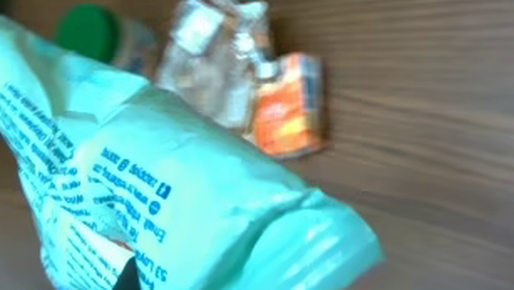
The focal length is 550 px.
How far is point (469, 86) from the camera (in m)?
0.37
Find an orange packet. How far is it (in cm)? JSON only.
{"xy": [288, 133], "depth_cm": 40.2}
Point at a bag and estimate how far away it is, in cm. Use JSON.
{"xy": [151, 190], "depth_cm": 8.0}
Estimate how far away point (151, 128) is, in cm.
8.9
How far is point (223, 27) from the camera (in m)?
0.45
